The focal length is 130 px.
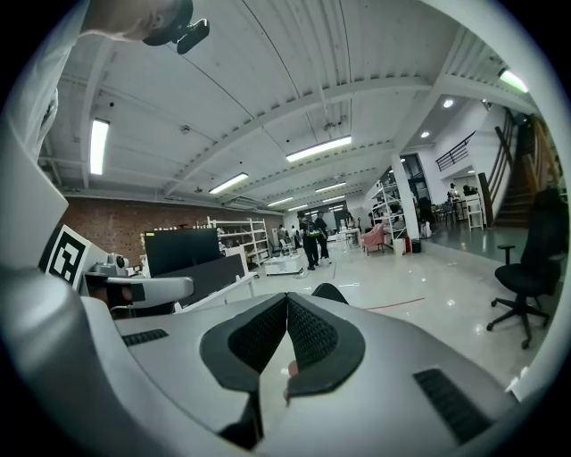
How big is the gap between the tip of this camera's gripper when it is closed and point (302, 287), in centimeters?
273.9

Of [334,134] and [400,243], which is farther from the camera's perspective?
[400,243]

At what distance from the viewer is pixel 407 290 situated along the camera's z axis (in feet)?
4.75

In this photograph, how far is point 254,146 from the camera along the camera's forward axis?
7.878 feet

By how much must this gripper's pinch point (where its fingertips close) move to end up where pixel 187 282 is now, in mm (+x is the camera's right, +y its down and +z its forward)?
(-110, 11, 23)

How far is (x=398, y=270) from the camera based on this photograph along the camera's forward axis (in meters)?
2.13

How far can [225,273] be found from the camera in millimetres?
1089

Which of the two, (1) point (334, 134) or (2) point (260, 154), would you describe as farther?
(2) point (260, 154)

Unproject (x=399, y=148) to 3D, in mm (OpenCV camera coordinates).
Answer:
(2836, -2015, 2592)

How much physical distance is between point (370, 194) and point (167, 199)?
270.47 inches

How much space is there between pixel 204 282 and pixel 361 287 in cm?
224.6

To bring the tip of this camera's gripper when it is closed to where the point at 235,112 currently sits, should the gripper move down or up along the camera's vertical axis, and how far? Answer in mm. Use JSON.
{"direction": "up", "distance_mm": 1677}

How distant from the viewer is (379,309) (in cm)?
132.2

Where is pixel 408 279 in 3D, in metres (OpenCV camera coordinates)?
(1.954, 0.860, 1.697)

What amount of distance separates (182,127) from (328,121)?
2.19m

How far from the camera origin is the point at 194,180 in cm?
301.8

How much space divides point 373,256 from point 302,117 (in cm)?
381.1

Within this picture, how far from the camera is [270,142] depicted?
237.5 centimetres

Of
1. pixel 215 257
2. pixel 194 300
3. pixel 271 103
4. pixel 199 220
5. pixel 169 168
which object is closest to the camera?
pixel 194 300

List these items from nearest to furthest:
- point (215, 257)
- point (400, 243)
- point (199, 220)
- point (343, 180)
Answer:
1. point (215, 257)
2. point (400, 243)
3. point (199, 220)
4. point (343, 180)

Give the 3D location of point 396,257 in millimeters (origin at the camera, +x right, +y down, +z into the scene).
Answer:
(2725, 764, 2838)

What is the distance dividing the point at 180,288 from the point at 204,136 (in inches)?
101.54

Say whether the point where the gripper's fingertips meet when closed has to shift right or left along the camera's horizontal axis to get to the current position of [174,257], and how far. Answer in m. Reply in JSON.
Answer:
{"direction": "left", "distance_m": 0.795}

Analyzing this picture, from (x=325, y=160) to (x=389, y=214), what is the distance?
2340mm

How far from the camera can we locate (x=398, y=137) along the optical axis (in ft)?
7.68

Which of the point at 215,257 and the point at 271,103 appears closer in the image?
the point at 215,257

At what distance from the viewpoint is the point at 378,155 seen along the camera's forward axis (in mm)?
3440
